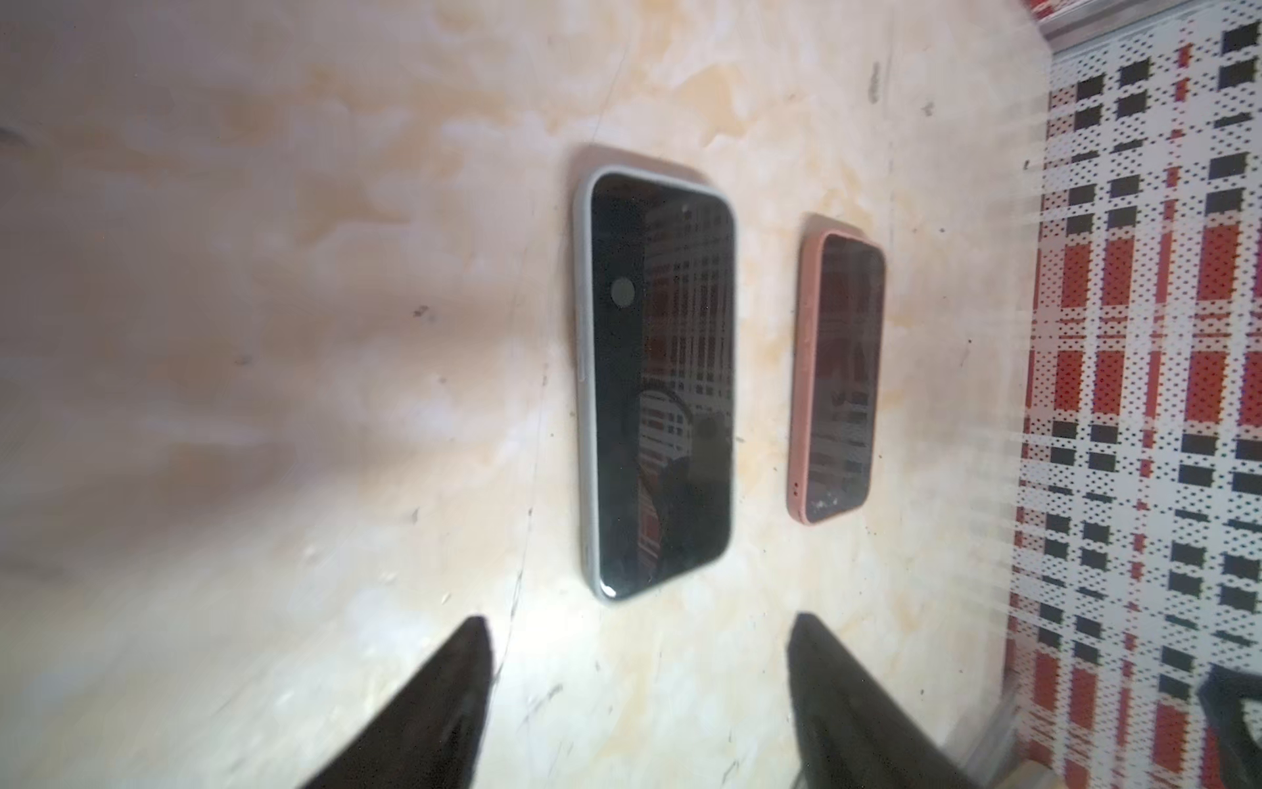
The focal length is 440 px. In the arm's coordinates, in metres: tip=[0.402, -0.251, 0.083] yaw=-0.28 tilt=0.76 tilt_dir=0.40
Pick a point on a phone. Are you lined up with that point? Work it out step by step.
Phone: pixel (654, 225)
Going straight down, the gripper lands at: (513, 549)
Gap right in the picture ≈ 0.047 m
Gap up in the picture ≈ 0.106 m
Picture right, in the arm's axes = (cos(yaw), sin(yaw)) = (cos(-0.28), sin(-0.28)) = (0.961, -0.276)
Picture up, in the arm's axes = (-sin(yaw), cos(yaw)) = (0.276, 0.961)
Move = gap right × picture right + gap up × picture up = 0.047 × (0.961, -0.276) + 0.106 × (0.276, 0.961) = (0.074, 0.089) m
New position = tip + move = (0.402, -0.251) + (0.074, 0.089) = (0.476, -0.162) m
Length of the move = √(0.074² + 0.089²) = 0.116 m
Lined up (within 0.02 m)? 0.116 ≥ 0.02, so no
